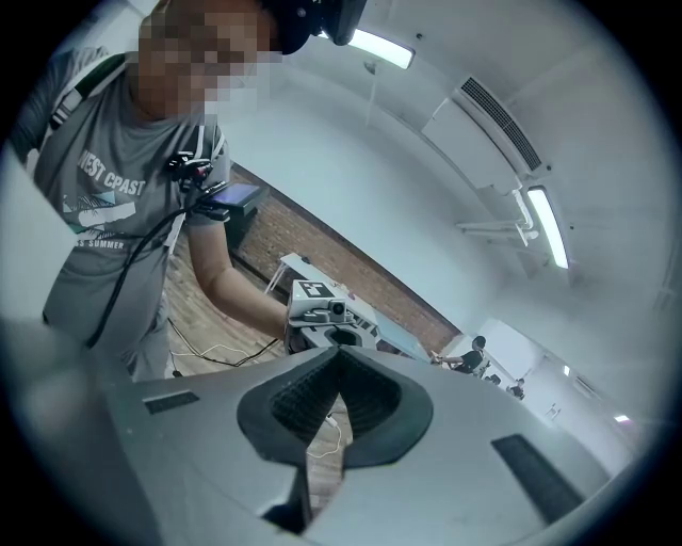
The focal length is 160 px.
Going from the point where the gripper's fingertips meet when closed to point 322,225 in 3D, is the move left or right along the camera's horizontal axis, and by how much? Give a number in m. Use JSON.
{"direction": "left", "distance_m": 0.326}

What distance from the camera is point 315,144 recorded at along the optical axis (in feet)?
7.688

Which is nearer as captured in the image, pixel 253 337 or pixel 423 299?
pixel 253 337

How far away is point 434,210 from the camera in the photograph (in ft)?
8.381

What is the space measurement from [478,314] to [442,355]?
4.378 ft

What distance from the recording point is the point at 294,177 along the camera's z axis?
2490 mm

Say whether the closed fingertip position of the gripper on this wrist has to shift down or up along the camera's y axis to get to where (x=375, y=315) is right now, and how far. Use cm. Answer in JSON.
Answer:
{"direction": "down", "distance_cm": 77.2}

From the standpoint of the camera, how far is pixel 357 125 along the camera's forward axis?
87.69 inches

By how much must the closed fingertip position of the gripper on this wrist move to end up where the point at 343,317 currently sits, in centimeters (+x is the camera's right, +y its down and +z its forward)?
(1.1, 2.1, 13.8)

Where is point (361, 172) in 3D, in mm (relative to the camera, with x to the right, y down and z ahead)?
(346, -1647, 2450)

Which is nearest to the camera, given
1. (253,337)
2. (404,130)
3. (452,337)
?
(253,337)

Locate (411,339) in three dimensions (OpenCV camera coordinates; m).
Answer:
(1.397, 1.387, 2.873)

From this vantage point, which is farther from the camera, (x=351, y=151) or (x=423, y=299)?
(x=423, y=299)

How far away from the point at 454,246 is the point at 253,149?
13.923 ft

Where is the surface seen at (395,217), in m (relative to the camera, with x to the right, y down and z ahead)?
(0.943, -0.911, 2.613)

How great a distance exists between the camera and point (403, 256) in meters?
2.771

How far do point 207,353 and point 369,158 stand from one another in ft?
11.389

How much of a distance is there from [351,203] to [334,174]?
0.577 meters

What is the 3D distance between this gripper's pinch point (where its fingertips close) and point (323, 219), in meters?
2.724

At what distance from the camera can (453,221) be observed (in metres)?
2.579

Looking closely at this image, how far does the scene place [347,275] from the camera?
2.961 m

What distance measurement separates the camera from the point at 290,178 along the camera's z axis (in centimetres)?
249.3

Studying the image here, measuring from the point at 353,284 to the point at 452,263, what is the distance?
2.005m

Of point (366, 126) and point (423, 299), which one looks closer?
point (366, 126)

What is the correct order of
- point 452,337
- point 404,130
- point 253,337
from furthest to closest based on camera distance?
point 452,337 → point 404,130 → point 253,337

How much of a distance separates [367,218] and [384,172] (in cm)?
85.7

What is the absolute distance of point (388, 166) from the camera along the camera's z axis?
240.7cm
